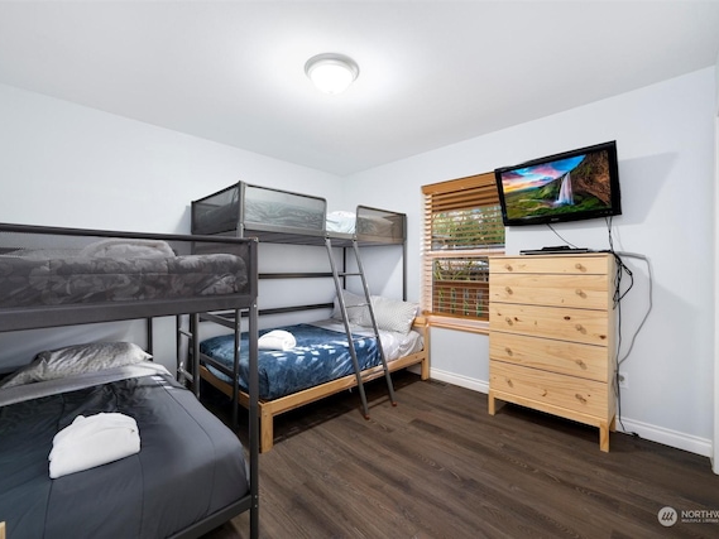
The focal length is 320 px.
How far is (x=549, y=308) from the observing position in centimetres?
224

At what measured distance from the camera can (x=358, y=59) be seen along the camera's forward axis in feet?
6.04

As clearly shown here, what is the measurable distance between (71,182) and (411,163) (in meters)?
3.02

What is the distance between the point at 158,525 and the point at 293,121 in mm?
2607

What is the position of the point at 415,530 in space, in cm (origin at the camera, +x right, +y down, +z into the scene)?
(24, 116, 141)

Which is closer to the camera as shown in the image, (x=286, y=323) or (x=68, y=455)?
(x=68, y=455)

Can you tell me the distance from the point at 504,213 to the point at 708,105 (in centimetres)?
127

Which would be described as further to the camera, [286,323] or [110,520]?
[286,323]

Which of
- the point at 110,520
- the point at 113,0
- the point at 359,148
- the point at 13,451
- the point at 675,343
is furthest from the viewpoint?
the point at 359,148

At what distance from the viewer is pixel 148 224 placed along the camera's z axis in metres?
2.61

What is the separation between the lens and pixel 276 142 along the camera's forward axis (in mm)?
3011

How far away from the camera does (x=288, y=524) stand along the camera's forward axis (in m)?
1.42

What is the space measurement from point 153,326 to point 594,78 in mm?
3702

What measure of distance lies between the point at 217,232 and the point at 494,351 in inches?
94.4

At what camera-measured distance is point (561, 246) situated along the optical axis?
2.41m

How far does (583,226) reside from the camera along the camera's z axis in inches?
97.9

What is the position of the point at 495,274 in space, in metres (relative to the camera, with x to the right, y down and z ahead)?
(1.05, 0.04, 2.48)

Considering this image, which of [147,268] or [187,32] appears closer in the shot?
[147,268]

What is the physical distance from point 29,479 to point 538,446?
8.30 ft

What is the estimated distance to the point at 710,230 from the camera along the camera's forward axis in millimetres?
2008

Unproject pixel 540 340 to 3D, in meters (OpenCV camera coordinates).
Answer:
(1.26, 0.49, 2.26)

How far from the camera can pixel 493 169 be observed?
2921mm

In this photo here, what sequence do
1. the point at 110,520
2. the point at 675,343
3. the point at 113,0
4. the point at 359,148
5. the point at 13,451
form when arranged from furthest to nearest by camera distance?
the point at 359,148
the point at 675,343
the point at 113,0
the point at 13,451
the point at 110,520
